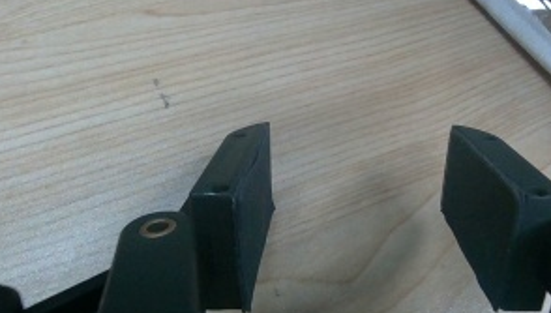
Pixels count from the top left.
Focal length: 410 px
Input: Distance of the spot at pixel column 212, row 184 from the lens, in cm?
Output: 7.4
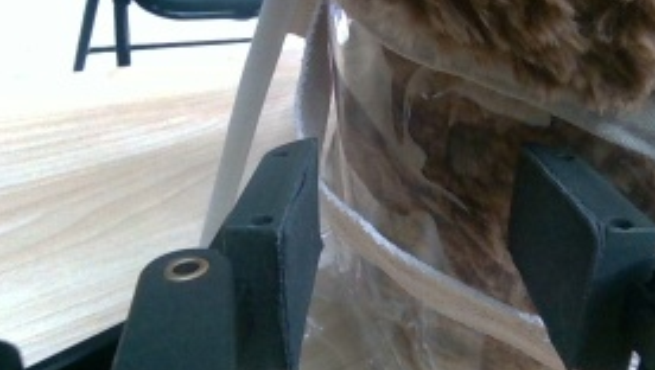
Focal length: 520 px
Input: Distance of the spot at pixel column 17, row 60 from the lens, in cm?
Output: 121.8
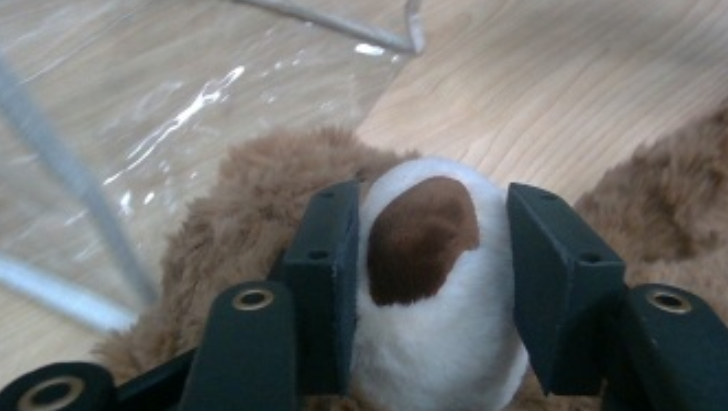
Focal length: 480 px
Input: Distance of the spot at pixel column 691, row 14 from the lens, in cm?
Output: 36.5
